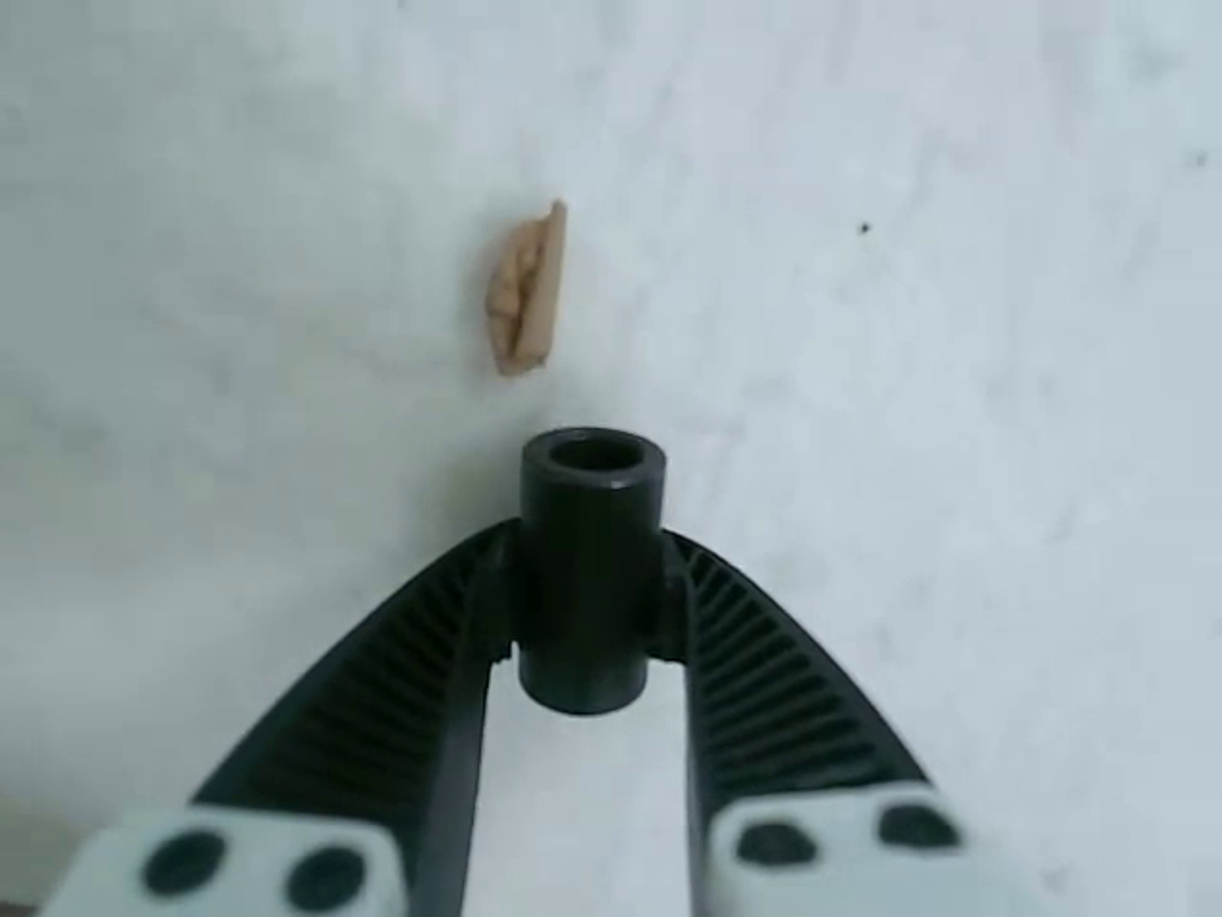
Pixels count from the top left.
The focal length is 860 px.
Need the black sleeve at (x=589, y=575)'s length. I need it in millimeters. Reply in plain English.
The estimate for the length of the black sleeve at (x=589, y=575) is 40 mm.
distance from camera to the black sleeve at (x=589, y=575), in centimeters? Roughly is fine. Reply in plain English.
The black sleeve at (x=589, y=575) is at a depth of 11 cm.
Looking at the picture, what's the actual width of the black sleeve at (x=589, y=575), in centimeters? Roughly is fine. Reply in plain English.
The breadth of the black sleeve at (x=589, y=575) is about 2 cm.
